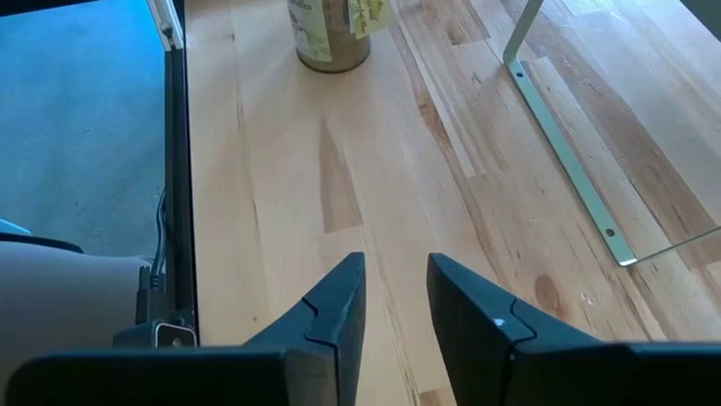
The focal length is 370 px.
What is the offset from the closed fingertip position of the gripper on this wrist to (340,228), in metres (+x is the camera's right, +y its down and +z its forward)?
(-0.032, 0.002, 0.184)

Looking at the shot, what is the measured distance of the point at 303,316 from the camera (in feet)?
0.219

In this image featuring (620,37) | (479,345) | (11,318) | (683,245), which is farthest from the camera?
(11,318)

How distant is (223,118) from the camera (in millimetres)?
344

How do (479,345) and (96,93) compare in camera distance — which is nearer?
(479,345)

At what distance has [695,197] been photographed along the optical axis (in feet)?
0.982

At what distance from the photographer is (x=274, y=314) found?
264 millimetres

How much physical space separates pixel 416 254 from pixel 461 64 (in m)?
0.207

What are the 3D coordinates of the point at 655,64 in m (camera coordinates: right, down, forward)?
(0.290, -0.140, 0.365)

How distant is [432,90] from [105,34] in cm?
185.9

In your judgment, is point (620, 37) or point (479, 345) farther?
point (620, 37)

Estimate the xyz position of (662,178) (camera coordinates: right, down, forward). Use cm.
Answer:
(25.1, -2.1, 30.7)

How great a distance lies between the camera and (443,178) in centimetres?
31.1

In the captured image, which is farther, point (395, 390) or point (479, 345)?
point (395, 390)

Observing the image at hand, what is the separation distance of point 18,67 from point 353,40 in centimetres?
192.0

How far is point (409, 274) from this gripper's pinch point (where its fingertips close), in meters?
0.172

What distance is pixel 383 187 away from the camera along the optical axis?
308 mm

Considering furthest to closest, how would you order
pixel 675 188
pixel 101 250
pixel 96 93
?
1. pixel 96 93
2. pixel 101 250
3. pixel 675 188

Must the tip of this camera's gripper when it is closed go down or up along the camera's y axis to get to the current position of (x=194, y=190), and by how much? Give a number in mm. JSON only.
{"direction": "up", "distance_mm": 30}

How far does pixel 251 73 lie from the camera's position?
369mm

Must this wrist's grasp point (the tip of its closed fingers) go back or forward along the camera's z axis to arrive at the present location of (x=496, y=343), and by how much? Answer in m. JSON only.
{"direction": "back", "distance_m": 0.047}

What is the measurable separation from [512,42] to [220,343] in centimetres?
36.9

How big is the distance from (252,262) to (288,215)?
46 mm

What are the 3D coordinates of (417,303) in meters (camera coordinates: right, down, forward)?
(0.036, 0.073, 0.266)

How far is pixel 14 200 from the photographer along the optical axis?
1238 mm

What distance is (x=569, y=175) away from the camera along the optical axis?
31.0 centimetres

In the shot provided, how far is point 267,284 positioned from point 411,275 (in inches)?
4.27
